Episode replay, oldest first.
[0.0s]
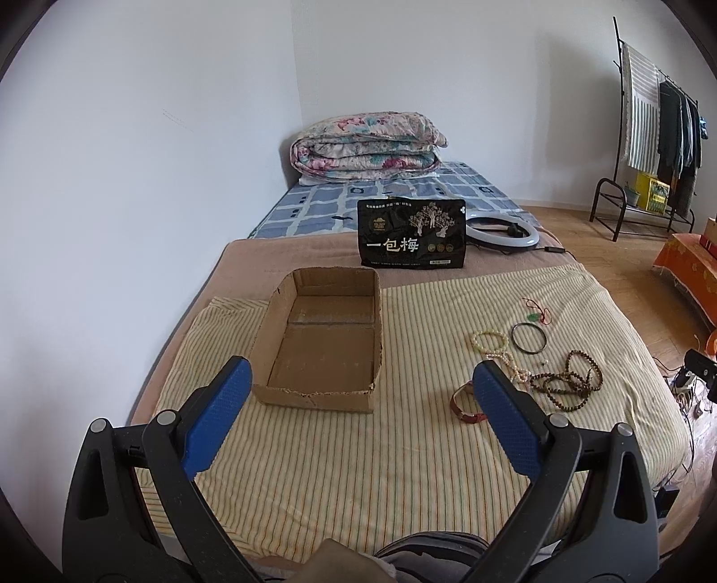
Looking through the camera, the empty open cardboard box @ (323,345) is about 43.1 centimetres away.
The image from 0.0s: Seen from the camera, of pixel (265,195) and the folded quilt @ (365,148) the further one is the folded quilt @ (365,148).
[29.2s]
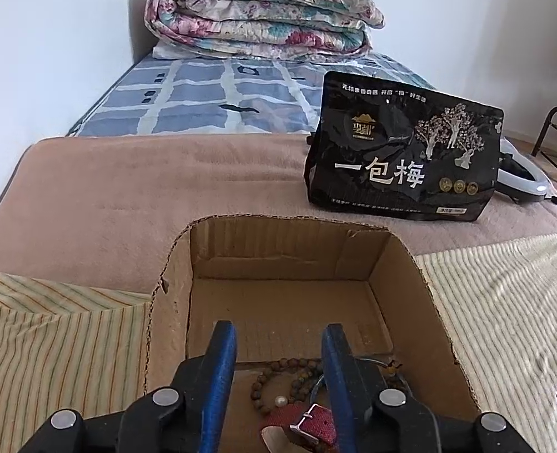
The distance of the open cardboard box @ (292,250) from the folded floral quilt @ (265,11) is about 91.2 centimetres.
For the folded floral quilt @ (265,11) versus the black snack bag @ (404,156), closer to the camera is the black snack bag.
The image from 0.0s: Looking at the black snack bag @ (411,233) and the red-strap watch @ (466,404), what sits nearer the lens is the red-strap watch.
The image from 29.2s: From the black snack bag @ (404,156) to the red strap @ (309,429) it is 30.5 centimetres.
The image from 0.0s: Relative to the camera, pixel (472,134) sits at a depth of 150.6 centimetres.
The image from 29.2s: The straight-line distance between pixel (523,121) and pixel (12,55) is 246.3 centimetres.
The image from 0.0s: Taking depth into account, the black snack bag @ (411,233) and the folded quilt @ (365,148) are 80.4 centimetres apart.
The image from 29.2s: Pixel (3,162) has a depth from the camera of 33.6 centimetres.
